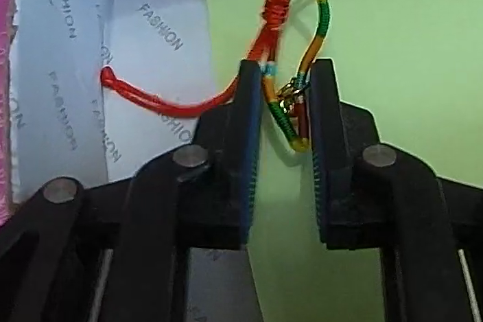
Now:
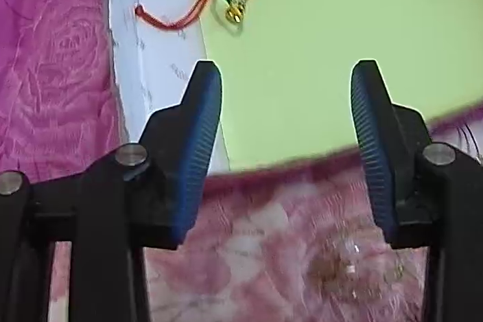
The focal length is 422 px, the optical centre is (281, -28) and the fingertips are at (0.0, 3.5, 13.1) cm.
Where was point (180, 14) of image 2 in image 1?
[182, 91]
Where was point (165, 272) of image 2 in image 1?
out of view
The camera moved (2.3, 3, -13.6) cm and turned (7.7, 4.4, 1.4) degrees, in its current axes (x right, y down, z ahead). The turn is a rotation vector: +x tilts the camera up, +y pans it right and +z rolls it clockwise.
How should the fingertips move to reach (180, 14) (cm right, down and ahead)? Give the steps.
Same point in image 1: (182, 91)
Lens distortion: small
With the camera's turn undone = (182, 91) rotated by (-7.7, -4.4, -1.4) degrees = (145, 162)
Disparity in y = 162 − 14 = 148 px
Pixels from centre = 162 − (-28) = 190 px
Depth = (focal length × move down − pixels from centre × move ahead) / disparity = (422 × 3 − 190 × (-13.6)) / 148 = (1266 − (-2584)) / 148 = 3850 / 148 = 26.0 cm
Right of the camera = (x − centre x) × depth / focal length = (180 − 281) × 26.0 / 422 = -6.2 cm
Down from the camera = (y − centre y) × depth / focal length = (14 − (-28)) × 26.0 / 422 = 2.6 cm
Offset = (right, down, depth) − fingertips = (-6.2, 2.6, 26.0) − (0.0, 3.5, 13.1) = (-6.2, -0.9, 12.9) cm
Between the fingers? no
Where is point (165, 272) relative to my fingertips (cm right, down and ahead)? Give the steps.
Same point in image 1: out of view, so can't triangulate
Depth by eye ≈ 15.6 cm
Right of the camera ≈ -5.4 cm
Down from the camera ≈ 14.1 cm
Offset = (right, down, depth) − fingertips = (-5.4, 14.1, 15.6) − (0.0, 3.5, 13.1) = (-5.4, 10.6, 2.5) cm
Between the fingers? no
